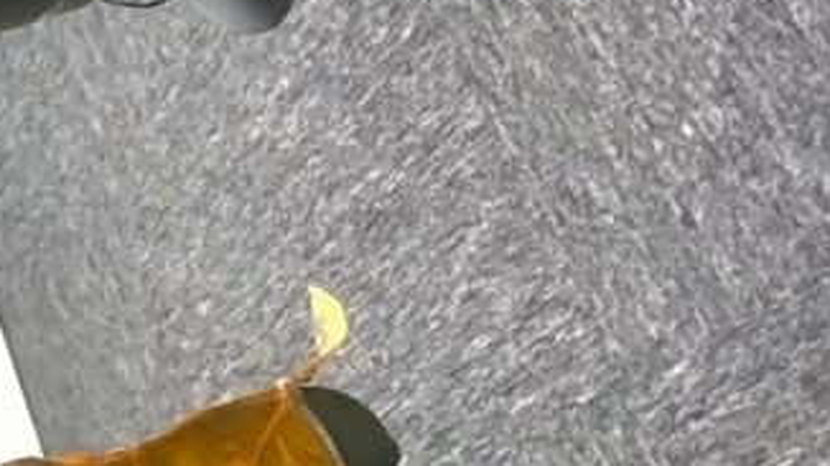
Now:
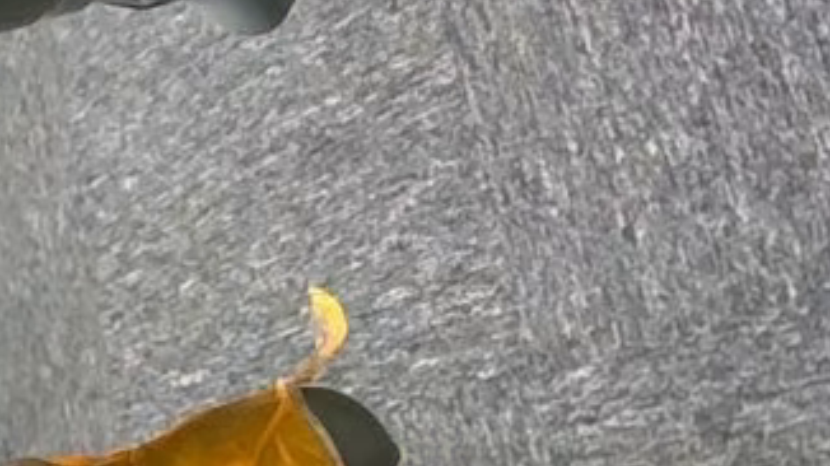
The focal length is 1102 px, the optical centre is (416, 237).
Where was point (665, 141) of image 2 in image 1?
[699, 119]
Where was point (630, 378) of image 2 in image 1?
[726, 361]
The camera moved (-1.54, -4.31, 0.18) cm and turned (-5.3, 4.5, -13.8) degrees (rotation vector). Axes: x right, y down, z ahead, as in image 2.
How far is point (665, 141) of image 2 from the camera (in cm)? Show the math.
Same point in image 1: (699, 119)
Lens distortion: small
Corrected for the turn = (699, 119) rotated by (5.3, -4.5, 13.8) degrees = (644, 79)
Parallax in y = 79 - 141 = -62 px
Pixels from centre = 79 - 237 = -158 px
Depth = (focal length × move down - pixels from centre × move ahead) / parallax = (1102 × (-4.31) - (-158) × 0.18) / (-62) = (-4749.62 - (-28.44)) / (-62) = -4721.18 / (-62) = 76.1 cm
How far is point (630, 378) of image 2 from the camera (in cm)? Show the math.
Same point in image 1: (726, 361)
Lens distortion: small
Corrected for the turn = (726, 361) rotated by (5.3, -4.5, 13.8) degrees = (608, 316)
Parallax in y = 316 - 378 = -62 px
Pixels from centre = 316 - 237 = 79 px
Depth = (focal length × move down - pixels from centre × move ahead) / parallax = (1102 × (-4.31) - 79 × 0.18) / (-62) = (-4749.62 - 14.22) / (-62) = -4763.84 / (-62) = 76.8 cm
